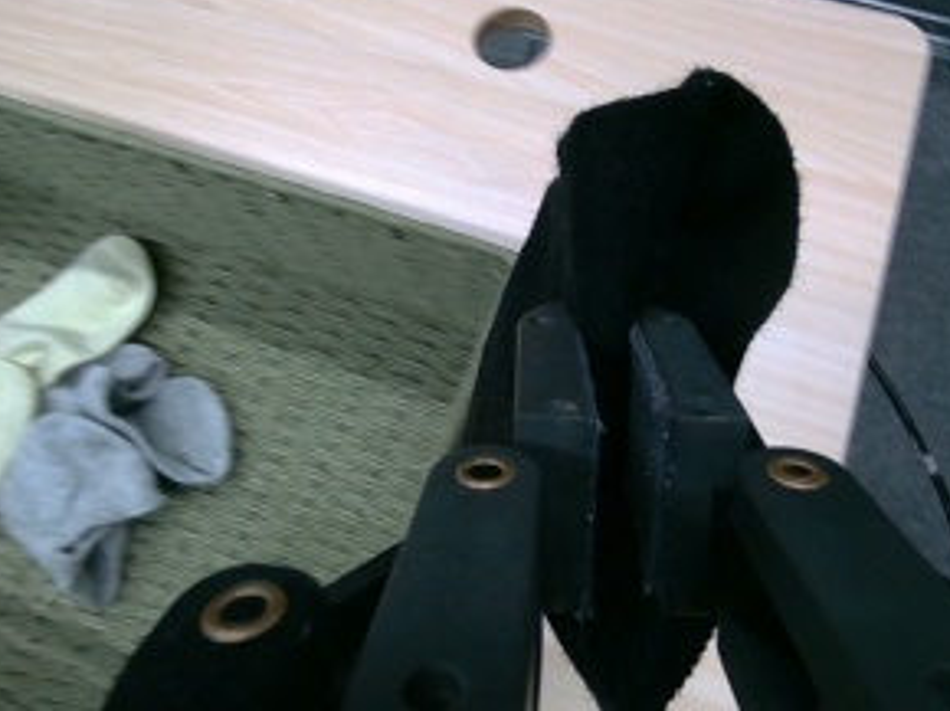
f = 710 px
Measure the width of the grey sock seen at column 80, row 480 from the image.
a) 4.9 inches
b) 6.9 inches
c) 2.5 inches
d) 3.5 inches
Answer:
c) 2.5 inches
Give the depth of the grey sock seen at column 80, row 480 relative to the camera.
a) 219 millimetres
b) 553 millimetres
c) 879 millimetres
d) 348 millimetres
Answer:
d) 348 millimetres
